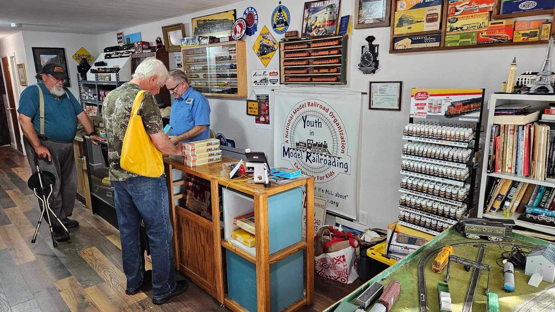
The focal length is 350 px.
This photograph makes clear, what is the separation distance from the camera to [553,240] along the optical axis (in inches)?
80.4

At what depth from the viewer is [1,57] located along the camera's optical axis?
28.3ft

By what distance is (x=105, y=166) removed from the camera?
13.7 ft

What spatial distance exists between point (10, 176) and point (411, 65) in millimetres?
7027

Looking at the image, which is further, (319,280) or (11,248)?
(11,248)

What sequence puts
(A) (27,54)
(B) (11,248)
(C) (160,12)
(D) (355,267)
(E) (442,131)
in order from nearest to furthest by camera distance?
(E) (442,131)
(D) (355,267)
(B) (11,248)
(C) (160,12)
(A) (27,54)

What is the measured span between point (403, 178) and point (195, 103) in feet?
6.91

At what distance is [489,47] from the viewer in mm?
2441

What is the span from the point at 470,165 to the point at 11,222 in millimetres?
5061

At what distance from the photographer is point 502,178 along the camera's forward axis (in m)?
2.23

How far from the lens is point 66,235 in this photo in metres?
3.87

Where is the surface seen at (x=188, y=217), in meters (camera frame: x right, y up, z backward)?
(-0.73, -0.51, -2.88)

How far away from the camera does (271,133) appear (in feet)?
13.9

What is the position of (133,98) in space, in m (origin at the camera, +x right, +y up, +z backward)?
(-0.99, 0.39, -2.41)

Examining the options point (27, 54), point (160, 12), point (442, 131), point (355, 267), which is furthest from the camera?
point (27, 54)

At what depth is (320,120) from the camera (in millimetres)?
3621

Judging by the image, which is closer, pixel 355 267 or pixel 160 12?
pixel 355 267

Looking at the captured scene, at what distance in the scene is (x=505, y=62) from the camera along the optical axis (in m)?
2.40

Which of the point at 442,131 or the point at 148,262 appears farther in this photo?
the point at 148,262

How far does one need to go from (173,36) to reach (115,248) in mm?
3215

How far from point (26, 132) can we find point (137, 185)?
189 cm

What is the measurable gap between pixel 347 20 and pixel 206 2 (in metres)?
1.88

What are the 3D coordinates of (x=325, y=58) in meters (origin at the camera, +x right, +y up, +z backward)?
(0.46, 0.94, -3.39)
